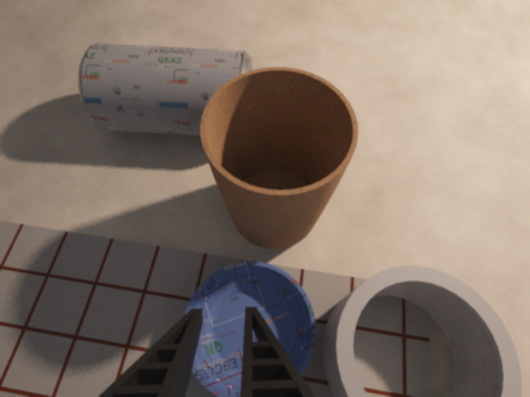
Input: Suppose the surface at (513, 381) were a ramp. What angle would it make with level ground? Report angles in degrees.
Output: 0 degrees
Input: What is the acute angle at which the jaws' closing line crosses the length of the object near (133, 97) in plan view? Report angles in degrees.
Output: 6 degrees
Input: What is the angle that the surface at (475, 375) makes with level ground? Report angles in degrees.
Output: 90 degrees
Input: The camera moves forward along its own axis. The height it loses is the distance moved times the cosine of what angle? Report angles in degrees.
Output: 26 degrees
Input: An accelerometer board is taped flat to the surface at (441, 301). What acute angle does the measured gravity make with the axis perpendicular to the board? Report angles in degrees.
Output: 90 degrees
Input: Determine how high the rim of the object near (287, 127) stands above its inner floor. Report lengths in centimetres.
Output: 9.9 centimeters
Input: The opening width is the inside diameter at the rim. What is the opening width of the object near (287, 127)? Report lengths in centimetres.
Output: 7.5 centimeters
